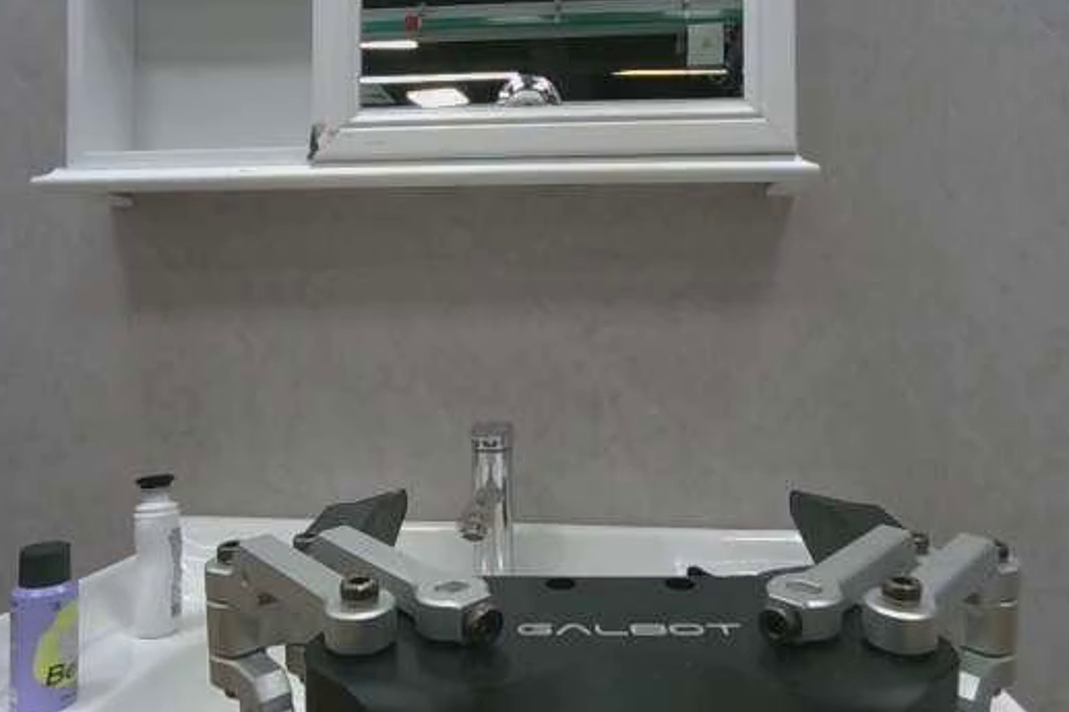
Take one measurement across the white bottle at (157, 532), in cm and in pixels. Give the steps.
Real size: about 15.1 cm
Opposite edges: (157, 475), (157, 636)
Size in pixels = 636 - 475 = 161 px
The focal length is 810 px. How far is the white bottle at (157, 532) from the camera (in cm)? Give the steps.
Depth = focal length * real size / size in pixels = 810 * 15.1 / 161 = 76.0 cm
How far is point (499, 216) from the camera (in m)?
0.912
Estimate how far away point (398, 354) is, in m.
0.921
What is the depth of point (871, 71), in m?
0.878
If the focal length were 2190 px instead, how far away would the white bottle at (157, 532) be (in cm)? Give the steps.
Depth = focal length * real size / size in pixels = 2190 * 15.1 / 161 = 205.4 cm
